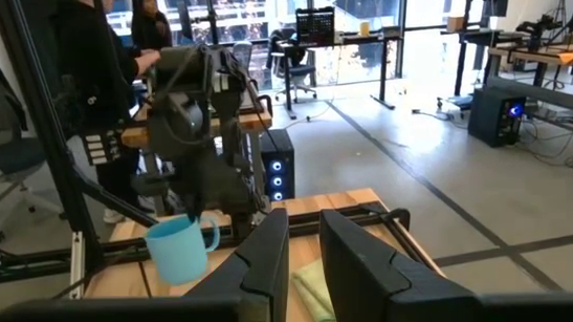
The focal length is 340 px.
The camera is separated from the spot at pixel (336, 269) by nine centimetres.
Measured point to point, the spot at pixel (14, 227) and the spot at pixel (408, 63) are five hundred seven centimetres apart.
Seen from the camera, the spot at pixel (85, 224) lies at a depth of seventy-six centimetres.
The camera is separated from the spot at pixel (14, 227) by two hundred sixty-four centimetres.
